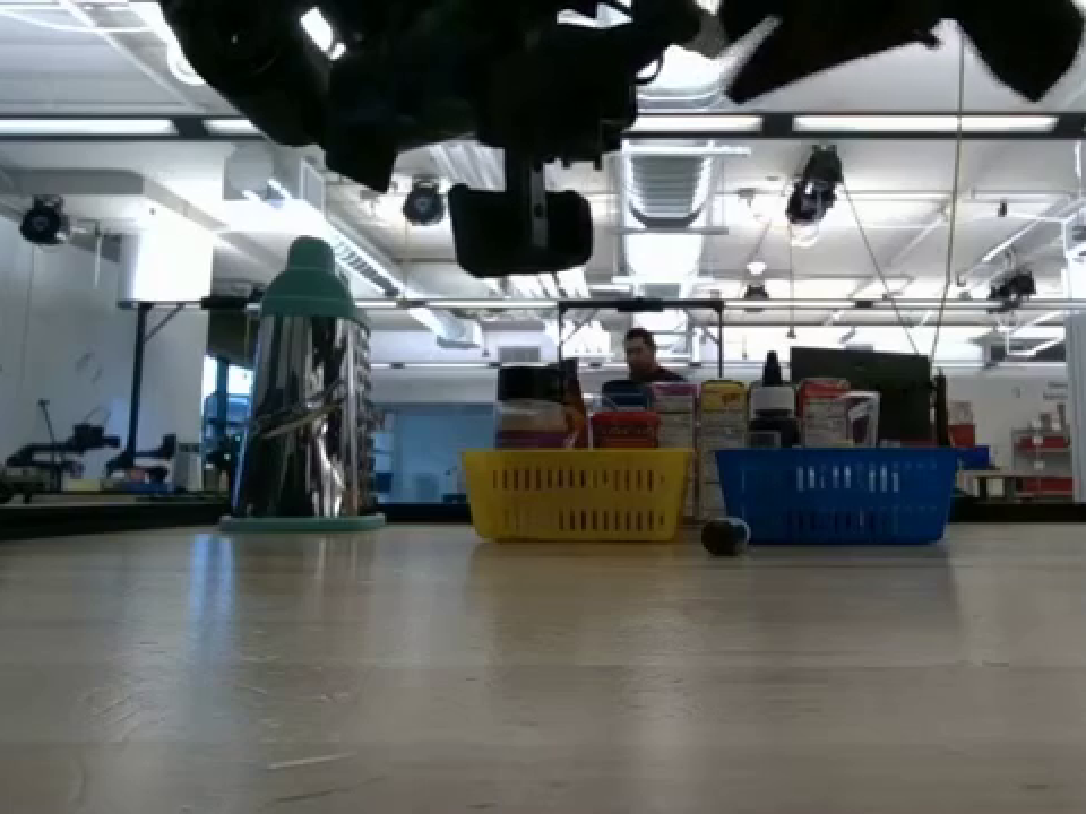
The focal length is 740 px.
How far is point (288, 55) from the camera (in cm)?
36.1
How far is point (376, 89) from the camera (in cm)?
35.0
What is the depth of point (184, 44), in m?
0.357
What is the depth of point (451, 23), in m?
0.306
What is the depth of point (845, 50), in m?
0.281
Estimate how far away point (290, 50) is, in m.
0.362
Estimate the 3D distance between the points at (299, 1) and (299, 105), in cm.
5.0
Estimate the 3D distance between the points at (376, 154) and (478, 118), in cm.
11.8
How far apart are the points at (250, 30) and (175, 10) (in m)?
0.045
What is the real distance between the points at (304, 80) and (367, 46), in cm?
4.4
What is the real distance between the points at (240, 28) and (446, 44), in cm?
11.9
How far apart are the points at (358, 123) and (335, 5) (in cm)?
5.7
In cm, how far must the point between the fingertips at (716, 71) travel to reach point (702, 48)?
1.4
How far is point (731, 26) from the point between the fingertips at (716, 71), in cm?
2.0
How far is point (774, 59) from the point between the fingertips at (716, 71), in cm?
3.2
